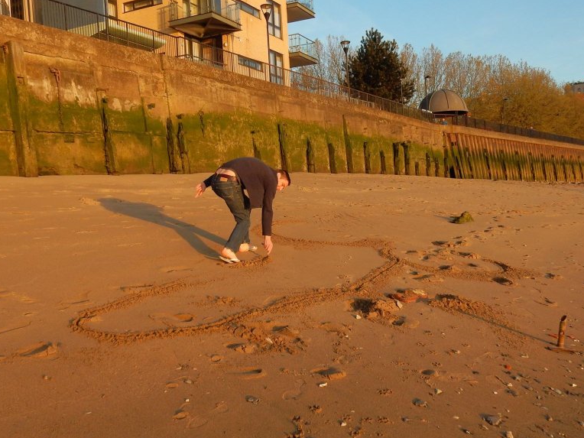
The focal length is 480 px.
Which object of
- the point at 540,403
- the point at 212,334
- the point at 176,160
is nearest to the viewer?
the point at 540,403

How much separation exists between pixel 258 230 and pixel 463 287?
355cm

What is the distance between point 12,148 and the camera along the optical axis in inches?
441

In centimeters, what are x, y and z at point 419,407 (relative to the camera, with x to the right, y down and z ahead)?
(78, 115, 290)

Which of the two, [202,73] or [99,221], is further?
[202,73]

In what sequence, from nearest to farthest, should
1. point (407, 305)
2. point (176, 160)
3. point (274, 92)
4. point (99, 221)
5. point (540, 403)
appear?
point (540, 403)
point (407, 305)
point (99, 221)
point (176, 160)
point (274, 92)

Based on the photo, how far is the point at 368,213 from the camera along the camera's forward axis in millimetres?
9559

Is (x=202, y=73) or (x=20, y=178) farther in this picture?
(x=202, y=73)

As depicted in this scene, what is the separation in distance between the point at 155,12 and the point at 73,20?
484 centimetres

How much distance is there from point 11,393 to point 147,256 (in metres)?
3.13

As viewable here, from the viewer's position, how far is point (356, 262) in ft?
20.2

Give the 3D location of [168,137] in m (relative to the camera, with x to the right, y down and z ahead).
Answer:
(-3.72, -2.48, 14.56)

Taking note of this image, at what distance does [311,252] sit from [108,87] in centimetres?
939

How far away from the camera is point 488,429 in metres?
2.70

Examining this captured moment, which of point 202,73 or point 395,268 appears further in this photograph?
point 202,73

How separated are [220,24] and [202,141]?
1172cm

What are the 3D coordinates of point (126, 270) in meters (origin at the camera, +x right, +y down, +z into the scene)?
(-1.82, 0.56, 5.38)

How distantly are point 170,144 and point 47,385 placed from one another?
12.2 meters

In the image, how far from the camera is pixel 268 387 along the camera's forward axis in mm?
3070

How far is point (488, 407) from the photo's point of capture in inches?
116

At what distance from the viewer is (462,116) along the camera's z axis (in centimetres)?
3458

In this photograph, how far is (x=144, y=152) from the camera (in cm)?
1387

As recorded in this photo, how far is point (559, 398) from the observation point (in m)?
3.06
